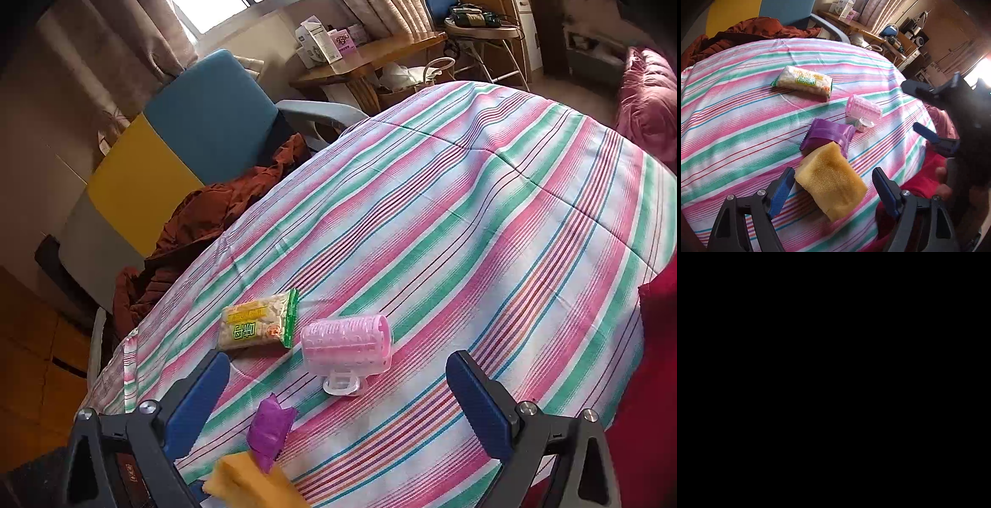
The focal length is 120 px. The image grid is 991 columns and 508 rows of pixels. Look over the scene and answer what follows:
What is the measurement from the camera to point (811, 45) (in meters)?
0.277

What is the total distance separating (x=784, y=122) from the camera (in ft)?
0.543

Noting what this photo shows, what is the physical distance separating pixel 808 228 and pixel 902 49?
1870 mm

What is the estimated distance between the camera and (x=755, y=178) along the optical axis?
118 millimetres

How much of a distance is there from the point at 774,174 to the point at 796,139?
0.057m

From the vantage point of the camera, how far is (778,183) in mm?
87

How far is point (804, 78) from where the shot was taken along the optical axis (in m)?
0.188

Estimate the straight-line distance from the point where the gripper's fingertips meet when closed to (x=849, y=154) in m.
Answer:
0.059

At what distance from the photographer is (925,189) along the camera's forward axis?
0.119m

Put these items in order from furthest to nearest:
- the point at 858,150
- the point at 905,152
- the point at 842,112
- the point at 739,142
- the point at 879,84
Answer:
the point at 879,84
the point at 905,152
the point at 842,112
the point at 858,150
the point at 739,142

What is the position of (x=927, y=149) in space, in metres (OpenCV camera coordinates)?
(0.297, 0.045, 0.286)

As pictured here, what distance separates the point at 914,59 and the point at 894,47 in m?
0.925

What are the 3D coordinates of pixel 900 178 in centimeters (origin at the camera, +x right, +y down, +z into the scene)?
(13.8, 8.7, 20.4)

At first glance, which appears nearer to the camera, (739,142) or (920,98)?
(920,98)

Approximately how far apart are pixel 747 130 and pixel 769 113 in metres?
0.043

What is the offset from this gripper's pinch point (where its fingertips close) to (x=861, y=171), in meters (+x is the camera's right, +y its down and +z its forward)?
(0.045, 0.023, 0.048)

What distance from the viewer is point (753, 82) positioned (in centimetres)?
16.6

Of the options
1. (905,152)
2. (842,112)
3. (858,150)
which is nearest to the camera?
(858,150)

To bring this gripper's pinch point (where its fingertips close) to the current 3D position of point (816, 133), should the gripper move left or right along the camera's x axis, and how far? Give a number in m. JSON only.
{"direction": "left", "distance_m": 0.020}

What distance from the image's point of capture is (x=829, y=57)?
0.930 feet

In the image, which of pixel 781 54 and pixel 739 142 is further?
pixel 781 54

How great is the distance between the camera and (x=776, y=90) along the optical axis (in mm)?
180

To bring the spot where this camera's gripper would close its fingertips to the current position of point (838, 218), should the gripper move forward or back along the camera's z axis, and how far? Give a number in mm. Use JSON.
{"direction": "back", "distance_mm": 27}

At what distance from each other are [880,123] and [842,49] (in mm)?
301

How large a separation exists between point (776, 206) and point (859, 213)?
0.128 m

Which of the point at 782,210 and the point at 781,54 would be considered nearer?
the point at 782,210

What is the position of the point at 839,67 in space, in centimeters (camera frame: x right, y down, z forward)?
(1.7, -17.8, 27.6)
